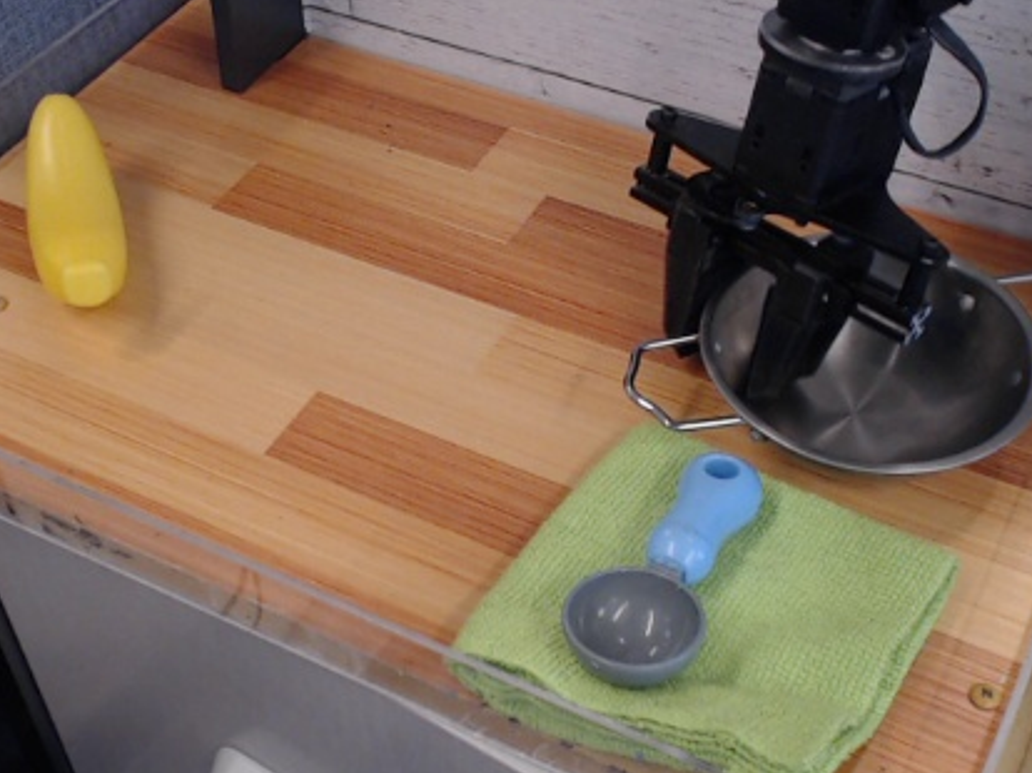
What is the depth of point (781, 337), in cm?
44.4
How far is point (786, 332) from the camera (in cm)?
44.2
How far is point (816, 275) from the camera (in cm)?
42.9
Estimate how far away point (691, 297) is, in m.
0.47
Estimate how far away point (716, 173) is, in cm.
45.9
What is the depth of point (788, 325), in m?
0.44
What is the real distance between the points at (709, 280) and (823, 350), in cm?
4.1
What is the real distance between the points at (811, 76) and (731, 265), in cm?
8.1
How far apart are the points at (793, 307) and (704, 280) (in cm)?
3.8
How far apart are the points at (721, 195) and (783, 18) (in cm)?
6.4
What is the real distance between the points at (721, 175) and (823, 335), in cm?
5.8
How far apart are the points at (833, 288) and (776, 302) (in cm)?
1.8
